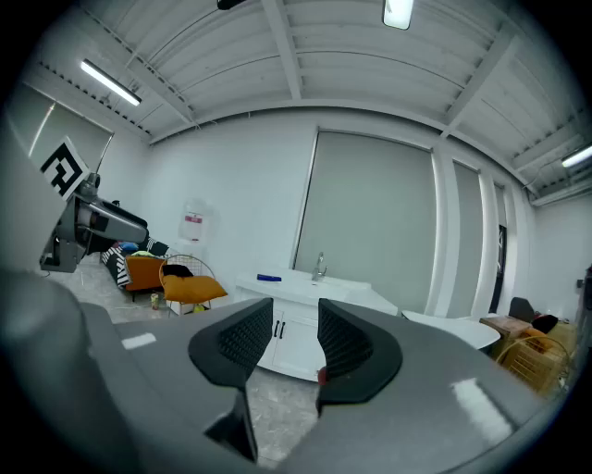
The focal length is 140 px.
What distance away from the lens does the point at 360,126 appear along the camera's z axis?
1306 mm

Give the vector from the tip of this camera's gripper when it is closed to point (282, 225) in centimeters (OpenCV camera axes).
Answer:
(-13.5, -12.1, 119.5)

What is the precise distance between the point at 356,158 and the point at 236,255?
5.465 feet

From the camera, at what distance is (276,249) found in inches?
50.65

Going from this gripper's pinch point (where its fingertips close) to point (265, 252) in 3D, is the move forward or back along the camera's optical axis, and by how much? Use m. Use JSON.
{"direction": "forward", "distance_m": 1.196}

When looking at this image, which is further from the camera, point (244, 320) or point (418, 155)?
point (418, 155)

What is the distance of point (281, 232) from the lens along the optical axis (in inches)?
50.99

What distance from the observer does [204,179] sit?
1.555 m

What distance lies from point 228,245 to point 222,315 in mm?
1482

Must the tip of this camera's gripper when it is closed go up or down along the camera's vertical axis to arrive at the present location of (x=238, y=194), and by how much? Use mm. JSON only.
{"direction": "up", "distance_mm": 464}

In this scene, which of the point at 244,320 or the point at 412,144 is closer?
the point at 244,320

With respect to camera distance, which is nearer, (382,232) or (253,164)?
(382,232)

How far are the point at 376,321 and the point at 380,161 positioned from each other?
1.779m

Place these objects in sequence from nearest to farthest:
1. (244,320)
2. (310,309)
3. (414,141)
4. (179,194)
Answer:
(244,320) → (310,309) → (414,141) → (179,194)

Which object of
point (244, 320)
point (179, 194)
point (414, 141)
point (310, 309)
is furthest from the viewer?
point (179, 194)

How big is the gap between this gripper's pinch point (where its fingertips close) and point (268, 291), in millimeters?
719

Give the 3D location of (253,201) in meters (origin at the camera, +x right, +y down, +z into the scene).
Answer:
(-0.451, -0.321, 1.382)

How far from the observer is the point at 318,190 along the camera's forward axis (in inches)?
56.23

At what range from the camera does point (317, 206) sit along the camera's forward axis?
141.2 cm

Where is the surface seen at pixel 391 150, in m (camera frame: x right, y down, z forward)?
(1.113, -0.974, 1.333)

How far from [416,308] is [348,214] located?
4.239 ft

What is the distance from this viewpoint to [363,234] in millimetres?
1312

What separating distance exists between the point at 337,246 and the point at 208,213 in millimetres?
1480

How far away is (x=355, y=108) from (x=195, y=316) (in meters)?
2.092

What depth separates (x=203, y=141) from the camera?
5.489 ft

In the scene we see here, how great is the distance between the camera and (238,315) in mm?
76

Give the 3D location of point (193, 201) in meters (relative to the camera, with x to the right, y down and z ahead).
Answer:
(-1.109, -0.333, 1.273)
